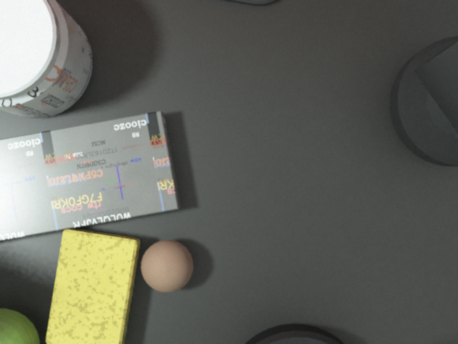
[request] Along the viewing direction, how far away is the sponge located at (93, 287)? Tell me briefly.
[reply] Around 0.526 metres.
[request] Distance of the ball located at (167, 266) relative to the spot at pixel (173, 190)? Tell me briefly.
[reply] Best guess: 0.057 metres.
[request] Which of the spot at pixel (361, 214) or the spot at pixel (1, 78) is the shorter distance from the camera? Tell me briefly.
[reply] It looks like the spot at pixel (1, 78) is nearer.
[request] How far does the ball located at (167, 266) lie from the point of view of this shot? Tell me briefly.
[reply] Approximately 0.515 metres.
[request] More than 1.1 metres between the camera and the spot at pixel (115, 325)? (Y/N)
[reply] N
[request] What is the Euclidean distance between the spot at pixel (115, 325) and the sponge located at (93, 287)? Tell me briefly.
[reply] I'd say 0.033 metres.
